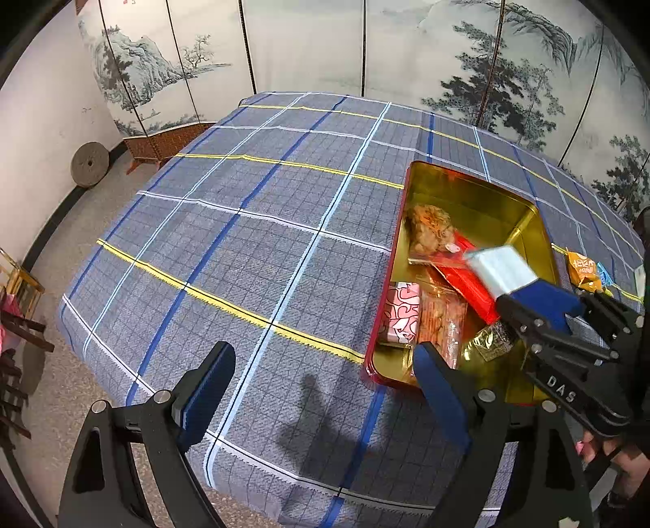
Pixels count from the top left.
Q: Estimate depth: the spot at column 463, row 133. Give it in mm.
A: 402 mm
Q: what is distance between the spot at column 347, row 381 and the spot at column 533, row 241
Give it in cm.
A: 26 cm
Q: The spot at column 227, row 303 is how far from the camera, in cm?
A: 22 cm
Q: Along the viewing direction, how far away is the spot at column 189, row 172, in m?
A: 0.34 m
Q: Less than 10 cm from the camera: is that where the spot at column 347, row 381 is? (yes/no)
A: No
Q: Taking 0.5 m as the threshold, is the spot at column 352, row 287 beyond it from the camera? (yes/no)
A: No
